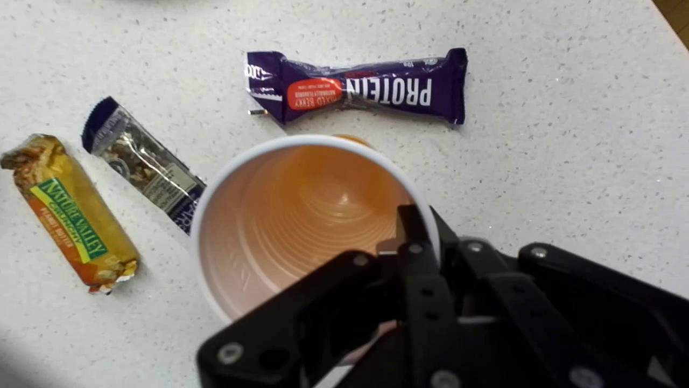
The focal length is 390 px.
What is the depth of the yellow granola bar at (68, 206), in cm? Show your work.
Physical size ≈ 12.3 cm
Opposite edges: (22, 142), (123, 281)
Size in pixels = √((123 - 22)² + (281 - 142)²) = 172 px
Distance = focal length × physical size / size in pixels = 390 × 12.3 / 172 = 27.9 cm
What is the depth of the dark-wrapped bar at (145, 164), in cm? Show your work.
Physical size ≈ 3.6 cm
Opposite edges: (130, 183), (162, 145)
Size in pixels = √((162 - 130)² + (183 - 145)²) = 50 px
Distance = focal length × physical size / size in pixels = 390 × 3.6 / 50 = 28.1 cm
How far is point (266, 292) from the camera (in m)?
0.189
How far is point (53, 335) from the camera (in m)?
0.351
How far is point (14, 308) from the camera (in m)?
0.345
